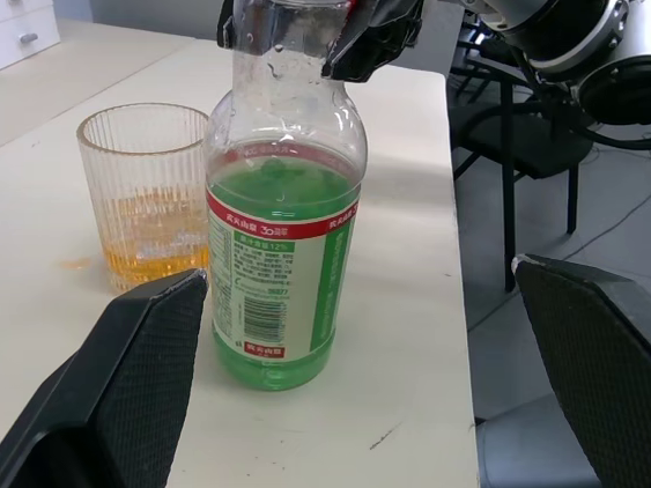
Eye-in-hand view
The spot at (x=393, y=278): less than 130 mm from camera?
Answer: nope
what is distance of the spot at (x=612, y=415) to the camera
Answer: about 71 mm
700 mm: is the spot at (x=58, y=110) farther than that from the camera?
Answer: nope
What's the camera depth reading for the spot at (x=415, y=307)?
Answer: about 285 mm
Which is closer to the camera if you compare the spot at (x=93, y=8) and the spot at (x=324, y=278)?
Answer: the spot at (x=324, y=278)
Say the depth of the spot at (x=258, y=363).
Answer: about 215 mm
